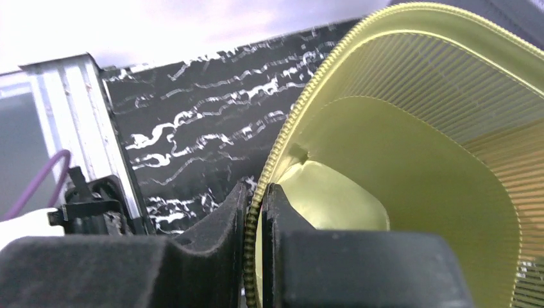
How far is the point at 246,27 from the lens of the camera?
0.507 metres

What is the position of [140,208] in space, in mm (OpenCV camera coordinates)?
(-186, 74, 392)

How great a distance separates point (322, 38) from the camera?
0.554m

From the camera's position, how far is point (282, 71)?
20.07 inches

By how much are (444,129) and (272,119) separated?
285 mm

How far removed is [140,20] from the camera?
1.376 ft

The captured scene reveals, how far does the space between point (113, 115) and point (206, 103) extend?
143 mm

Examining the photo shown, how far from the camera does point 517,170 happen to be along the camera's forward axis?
21.8 centimetres

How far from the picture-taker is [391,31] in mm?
178

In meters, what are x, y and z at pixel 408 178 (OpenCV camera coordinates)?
(0.127, 0.020, 0.258)

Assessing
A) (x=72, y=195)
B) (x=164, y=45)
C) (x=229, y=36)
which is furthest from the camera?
(x=229, y=36)

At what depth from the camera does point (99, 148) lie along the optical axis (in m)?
0.407

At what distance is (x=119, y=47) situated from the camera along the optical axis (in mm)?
444

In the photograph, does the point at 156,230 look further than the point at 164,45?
No

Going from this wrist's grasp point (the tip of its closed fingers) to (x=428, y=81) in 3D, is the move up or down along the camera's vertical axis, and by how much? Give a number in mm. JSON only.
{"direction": "up", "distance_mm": 73}

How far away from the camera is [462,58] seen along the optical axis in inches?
7.34

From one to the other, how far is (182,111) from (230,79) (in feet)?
0.336

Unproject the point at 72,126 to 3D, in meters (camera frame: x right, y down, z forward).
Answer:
(-0.298, -0.046, 0.409)

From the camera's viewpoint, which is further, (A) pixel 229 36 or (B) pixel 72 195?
(A) pixel 229 36

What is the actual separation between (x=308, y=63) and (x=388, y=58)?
349mm

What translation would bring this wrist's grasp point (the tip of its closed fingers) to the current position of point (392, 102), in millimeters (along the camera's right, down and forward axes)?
(106, -62, 77)

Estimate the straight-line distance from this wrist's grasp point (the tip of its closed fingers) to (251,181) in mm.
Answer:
286

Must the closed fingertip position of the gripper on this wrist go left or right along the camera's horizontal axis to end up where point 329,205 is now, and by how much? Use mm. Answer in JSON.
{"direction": "right", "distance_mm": 60}

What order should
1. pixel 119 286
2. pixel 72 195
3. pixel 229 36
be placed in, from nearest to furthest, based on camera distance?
pixel 119 286 → pixel 72 195 → pixel 229 36

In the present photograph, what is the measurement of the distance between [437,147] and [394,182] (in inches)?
1.91

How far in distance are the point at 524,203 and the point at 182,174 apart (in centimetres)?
38.9

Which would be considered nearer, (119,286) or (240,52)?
(119,286)
